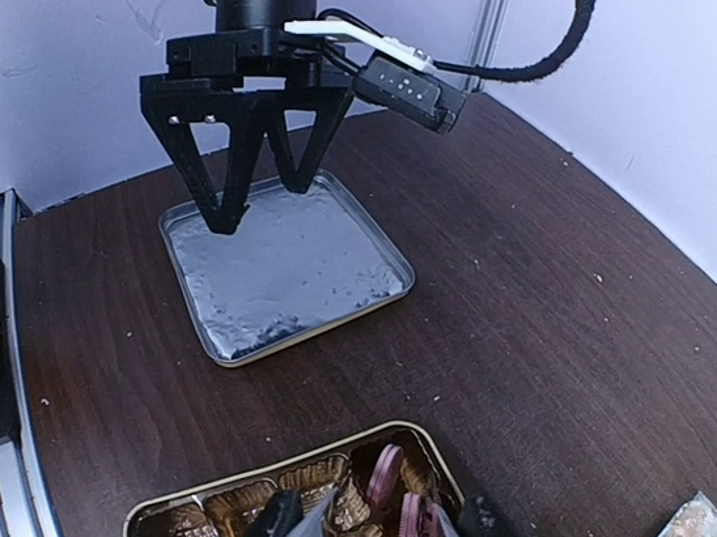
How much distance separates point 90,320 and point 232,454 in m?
0.17

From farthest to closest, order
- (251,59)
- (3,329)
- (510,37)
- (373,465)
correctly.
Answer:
(510,37), (3,329), (373,465), (251,59)

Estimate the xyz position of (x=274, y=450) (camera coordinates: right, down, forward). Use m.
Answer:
(-0.058, 0.122, 0.280)

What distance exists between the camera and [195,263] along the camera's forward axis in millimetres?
376

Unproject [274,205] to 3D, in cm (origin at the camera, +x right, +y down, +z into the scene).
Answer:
(-8.4, -6.2, 43.4)

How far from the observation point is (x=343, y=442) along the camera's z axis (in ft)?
0.77

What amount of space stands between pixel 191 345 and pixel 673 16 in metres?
0.64

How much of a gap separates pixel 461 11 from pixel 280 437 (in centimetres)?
63.6

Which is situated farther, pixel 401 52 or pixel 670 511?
pixel 670 511

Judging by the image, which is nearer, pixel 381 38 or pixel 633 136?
pixel 381 38

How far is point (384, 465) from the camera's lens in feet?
0.77

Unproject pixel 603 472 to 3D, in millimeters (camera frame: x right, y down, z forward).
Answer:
(189, 159, 283)

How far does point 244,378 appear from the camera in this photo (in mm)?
313

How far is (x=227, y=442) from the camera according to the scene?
0.28 meters

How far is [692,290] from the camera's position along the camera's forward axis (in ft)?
1.41

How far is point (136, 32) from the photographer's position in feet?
1.29

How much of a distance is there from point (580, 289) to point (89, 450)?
1.487 ft

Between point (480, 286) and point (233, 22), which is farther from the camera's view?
point (480, 286)

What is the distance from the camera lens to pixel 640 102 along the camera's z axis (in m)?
0.48

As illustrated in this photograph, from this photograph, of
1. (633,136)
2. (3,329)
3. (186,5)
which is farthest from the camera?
(633,136)

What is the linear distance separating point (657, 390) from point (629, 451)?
3.06 inches

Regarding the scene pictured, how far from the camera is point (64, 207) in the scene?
407 mm

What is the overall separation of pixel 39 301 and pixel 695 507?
0.58m
